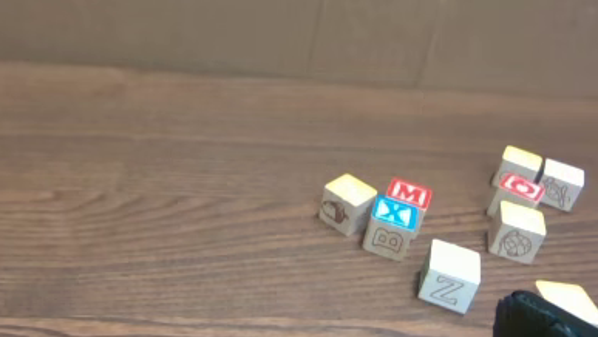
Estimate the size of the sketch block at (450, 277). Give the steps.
True size: about 3.9 cm
Edge pixels: (441, 305), (461, 248)
Size in the image = sqrt((461 - 441)^2 + (305 - 248)^2) = 60 px
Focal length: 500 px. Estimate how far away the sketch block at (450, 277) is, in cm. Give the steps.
Distance = focal length * true size / size in the image = 500 * 3.9 / 60 = 32.5 cm
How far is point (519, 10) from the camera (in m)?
0.612
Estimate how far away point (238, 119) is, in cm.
52.8
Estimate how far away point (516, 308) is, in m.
0.083
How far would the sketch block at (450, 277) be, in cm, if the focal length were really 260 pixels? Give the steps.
Distance = focal length * true size / size in the image = 260 * 3.9 / 60 = 16.9 cm
